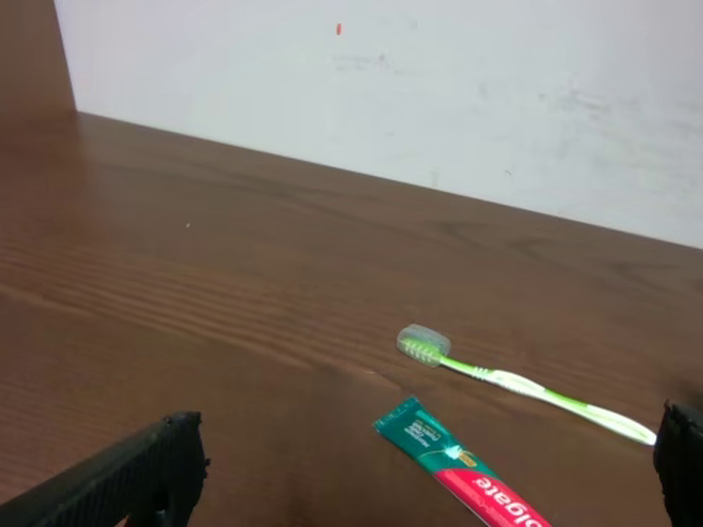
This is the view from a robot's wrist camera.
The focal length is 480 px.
How far is it from the fingertips to the toothpaste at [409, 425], in cm? Answer: 20.7 centimetres
what's the forward distance to the green toothbrush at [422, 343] from the fingertips along the gripper's pointing direction
Use cm. Answer: 22.2 centimetres
